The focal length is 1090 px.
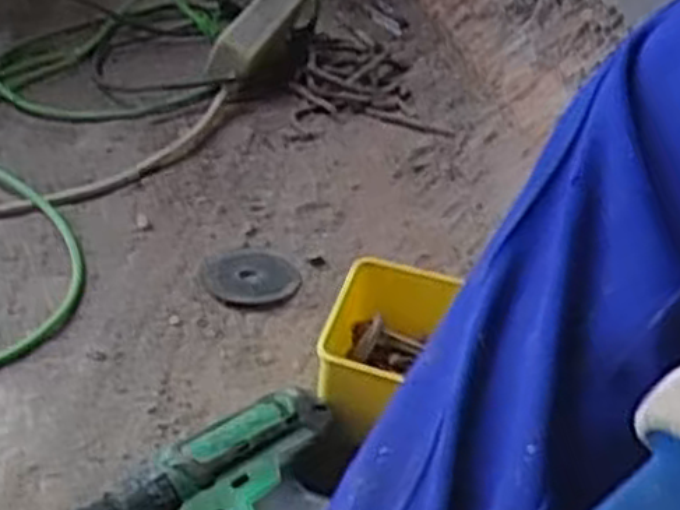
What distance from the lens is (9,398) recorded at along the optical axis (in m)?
0.717

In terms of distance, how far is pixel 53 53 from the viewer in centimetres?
114.0

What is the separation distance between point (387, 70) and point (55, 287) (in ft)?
1.574

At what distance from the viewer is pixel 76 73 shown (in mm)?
1113

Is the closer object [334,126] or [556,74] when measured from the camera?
[556,74]

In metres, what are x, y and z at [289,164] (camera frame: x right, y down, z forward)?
(-0.046, -0.083, 0.998)

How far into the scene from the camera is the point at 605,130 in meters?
0.475

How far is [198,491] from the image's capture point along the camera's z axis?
2.021ft

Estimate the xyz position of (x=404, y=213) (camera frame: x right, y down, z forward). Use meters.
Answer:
(0.054, -0.036, 0.938)

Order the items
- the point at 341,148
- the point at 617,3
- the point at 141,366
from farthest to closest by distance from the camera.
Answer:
the point at 341,148 → the point at 617,3 → the point at 141,366

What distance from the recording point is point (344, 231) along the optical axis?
911mm

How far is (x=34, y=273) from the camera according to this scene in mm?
835

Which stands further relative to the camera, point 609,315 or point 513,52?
point 513,52

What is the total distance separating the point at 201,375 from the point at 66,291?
5.52 inches

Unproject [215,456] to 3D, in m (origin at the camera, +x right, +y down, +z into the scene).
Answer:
(-0.073, 0.118, 0.628)

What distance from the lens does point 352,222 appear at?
92.1cm

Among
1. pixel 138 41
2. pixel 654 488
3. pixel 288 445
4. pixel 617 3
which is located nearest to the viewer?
pixel 654 488

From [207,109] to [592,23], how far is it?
367 mm

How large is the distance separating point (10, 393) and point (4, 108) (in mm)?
405

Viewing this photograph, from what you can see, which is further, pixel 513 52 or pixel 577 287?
pixel 513 52

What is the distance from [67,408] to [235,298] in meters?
0.163

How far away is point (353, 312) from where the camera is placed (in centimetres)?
73.5

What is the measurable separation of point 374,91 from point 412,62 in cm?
7.1
